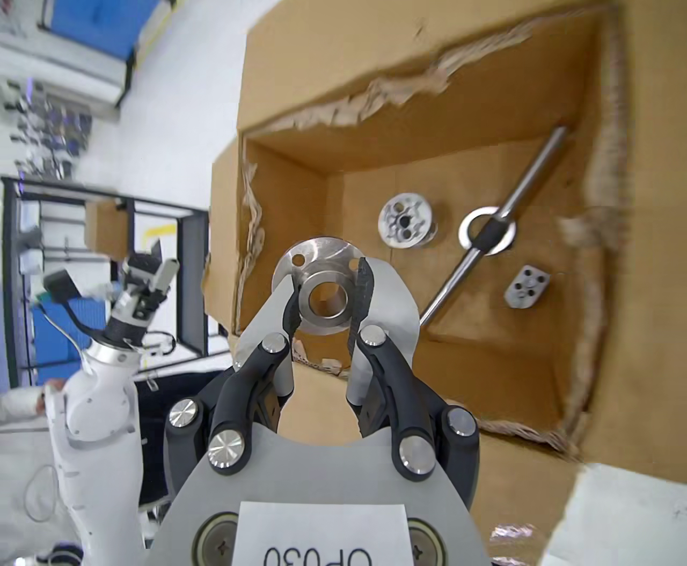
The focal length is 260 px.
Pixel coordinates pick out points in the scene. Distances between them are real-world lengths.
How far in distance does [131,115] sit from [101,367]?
4278mm

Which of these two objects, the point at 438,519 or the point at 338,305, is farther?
the point at 338,305

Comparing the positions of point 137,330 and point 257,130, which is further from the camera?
point 137,330

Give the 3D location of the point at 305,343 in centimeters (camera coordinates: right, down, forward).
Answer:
(-2.5, 7.0, 25.3)

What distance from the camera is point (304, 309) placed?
0.122 metres

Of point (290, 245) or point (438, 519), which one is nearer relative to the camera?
point (438, 519)

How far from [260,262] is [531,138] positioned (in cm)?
32.5

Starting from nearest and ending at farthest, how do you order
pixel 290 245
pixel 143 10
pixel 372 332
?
pixel 372 332 → pixel 290 245 → pixel 143 10

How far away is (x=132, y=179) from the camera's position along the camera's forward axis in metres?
3.123

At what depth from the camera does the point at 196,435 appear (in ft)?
0.215

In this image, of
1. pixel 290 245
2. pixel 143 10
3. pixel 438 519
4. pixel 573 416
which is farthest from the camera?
pixel 143 10

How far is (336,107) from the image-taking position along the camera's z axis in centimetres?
21.3

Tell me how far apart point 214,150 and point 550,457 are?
2.266 meters

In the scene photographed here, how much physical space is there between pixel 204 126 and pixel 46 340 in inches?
92.13

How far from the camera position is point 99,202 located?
37.07 inches

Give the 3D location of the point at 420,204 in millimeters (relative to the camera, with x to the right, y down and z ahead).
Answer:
(94, -71, 261)

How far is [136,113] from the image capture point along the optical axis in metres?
3.083

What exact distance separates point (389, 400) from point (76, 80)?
525.3 centimetres

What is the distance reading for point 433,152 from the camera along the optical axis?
0.286 m

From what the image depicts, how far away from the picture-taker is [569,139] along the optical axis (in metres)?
0.208

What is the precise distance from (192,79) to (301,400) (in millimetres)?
2845

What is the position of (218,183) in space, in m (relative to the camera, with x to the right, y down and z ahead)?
(-0.145, -0.118, 0.332)

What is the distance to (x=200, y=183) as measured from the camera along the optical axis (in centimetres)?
202.4
